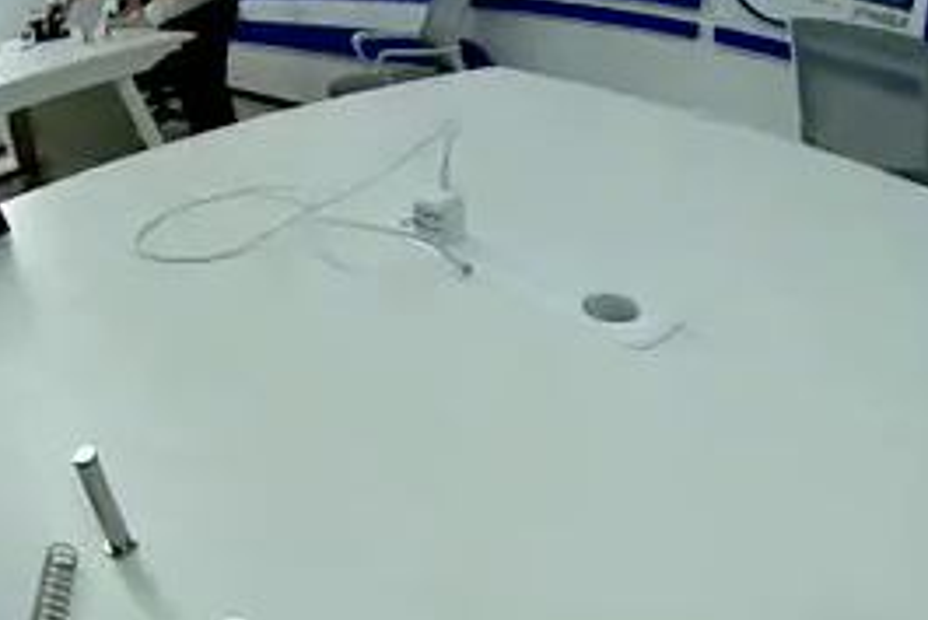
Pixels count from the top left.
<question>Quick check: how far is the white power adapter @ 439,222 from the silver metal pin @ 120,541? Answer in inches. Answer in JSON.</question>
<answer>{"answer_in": 13.8}</answer>
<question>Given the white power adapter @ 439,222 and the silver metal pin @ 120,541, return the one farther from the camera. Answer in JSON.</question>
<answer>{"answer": "white power adapter"}</answer>
